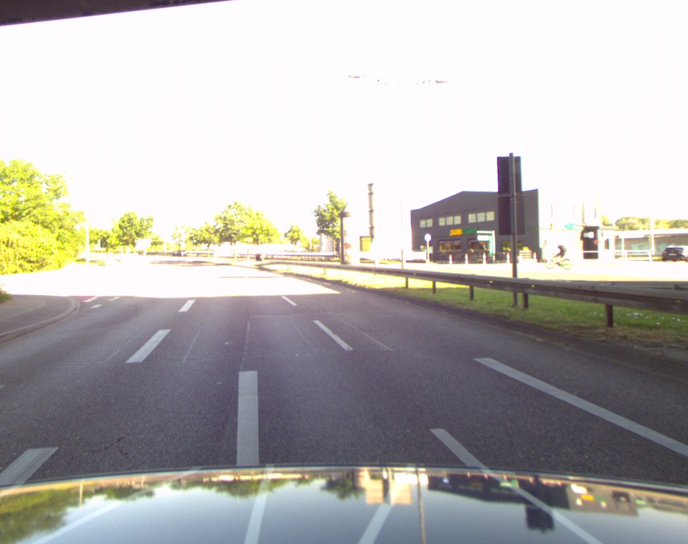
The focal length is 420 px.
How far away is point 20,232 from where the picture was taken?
128 ft

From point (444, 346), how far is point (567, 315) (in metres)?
3.79

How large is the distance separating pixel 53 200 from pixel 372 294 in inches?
2086

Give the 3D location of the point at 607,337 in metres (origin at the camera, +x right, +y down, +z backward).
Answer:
(3.99, 1.00, -7.46)

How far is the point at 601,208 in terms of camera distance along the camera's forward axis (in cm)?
5064

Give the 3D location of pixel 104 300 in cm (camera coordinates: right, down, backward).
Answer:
(-1018, 119, -1620)

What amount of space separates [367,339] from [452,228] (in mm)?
47850

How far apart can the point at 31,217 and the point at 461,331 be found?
54130 mm

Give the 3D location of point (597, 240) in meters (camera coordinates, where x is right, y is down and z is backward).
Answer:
(25.45, -3.45, -48.66)

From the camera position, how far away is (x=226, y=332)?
884 cm

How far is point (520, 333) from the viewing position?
8036 millimetres

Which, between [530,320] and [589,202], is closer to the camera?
[530,320]

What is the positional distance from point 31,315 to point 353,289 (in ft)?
38.3

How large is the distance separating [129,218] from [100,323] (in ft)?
157

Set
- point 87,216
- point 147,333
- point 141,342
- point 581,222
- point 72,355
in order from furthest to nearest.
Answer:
point 87,216, point 581,222, point 147,333, point 141,342, point 72,355

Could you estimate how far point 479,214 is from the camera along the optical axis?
167ft

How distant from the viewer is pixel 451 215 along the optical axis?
54.1 metres

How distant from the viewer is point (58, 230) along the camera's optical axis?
45.5 meters

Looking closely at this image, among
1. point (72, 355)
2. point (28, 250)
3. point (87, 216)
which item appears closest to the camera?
point (72, 355)

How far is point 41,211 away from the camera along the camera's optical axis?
45.8 meters

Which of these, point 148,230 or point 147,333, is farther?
point 148,230

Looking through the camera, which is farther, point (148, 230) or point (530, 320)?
point (148, 230)

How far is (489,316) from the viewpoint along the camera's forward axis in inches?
376
